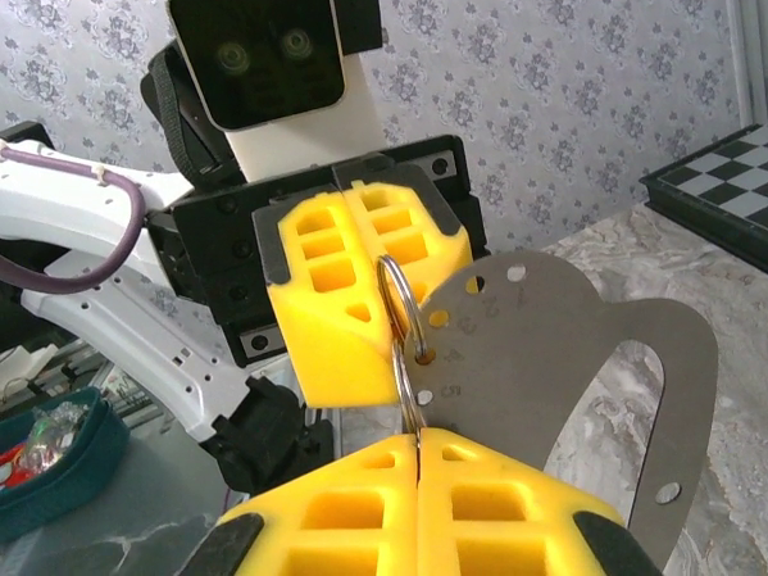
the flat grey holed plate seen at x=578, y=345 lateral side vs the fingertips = Right.
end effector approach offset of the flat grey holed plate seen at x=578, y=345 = 18 mm.
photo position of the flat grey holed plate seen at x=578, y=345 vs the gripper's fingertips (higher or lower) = Higher.
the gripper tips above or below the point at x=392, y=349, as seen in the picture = Below.
